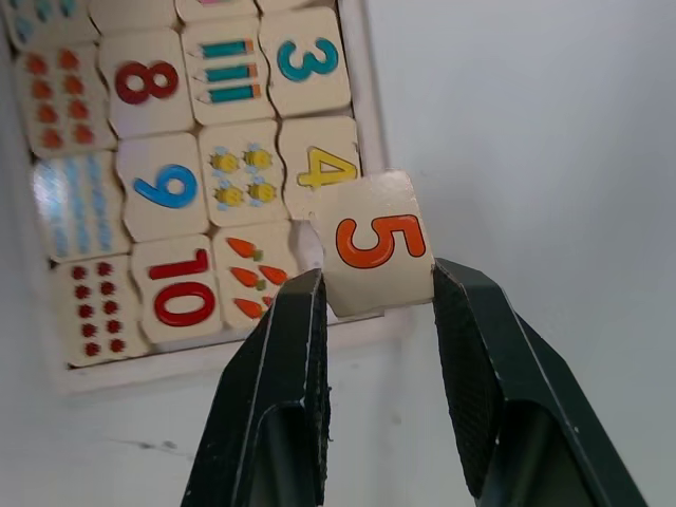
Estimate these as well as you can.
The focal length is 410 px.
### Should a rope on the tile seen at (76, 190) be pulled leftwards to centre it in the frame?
no

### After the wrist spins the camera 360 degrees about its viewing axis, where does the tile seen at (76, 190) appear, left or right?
left

